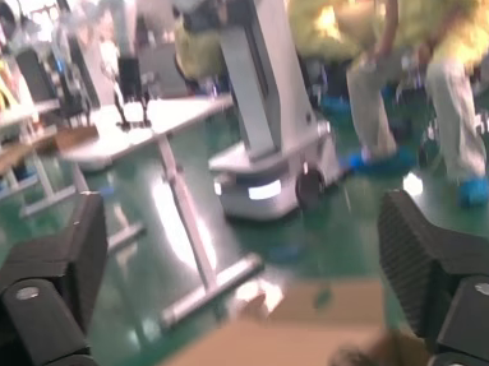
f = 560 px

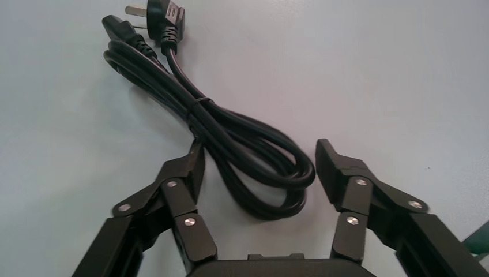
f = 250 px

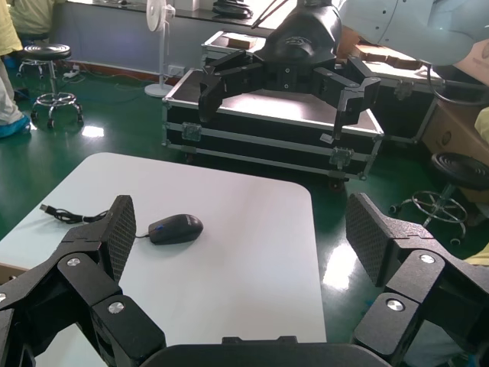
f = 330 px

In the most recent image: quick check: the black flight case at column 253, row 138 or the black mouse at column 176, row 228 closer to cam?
The black mouse
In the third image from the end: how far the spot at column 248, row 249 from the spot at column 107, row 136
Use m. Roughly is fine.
0.8 metres
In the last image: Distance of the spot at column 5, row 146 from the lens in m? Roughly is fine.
2.2 metres
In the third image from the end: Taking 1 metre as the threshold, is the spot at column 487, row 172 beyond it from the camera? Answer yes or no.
Yes
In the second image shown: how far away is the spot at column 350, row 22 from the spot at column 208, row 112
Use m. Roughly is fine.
0.2 metres
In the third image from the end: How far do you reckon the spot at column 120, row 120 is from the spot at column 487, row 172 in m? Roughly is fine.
1.6 metres
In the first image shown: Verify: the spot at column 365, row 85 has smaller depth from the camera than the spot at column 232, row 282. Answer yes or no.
No
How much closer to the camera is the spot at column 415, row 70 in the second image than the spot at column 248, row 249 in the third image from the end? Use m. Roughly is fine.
2.2 metres
